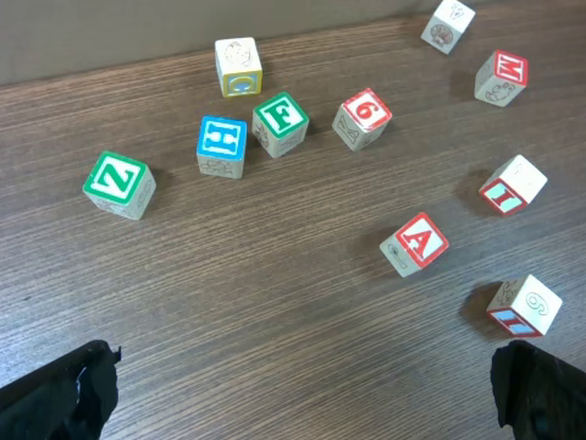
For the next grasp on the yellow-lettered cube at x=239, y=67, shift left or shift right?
left
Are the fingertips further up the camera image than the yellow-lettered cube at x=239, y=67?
No
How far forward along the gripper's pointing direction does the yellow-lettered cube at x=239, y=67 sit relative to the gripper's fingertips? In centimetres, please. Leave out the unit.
23.9
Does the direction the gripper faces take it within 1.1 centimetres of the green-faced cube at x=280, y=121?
No
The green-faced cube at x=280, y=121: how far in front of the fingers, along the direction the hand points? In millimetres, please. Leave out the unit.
210
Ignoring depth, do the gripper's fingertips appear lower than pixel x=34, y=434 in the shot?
No
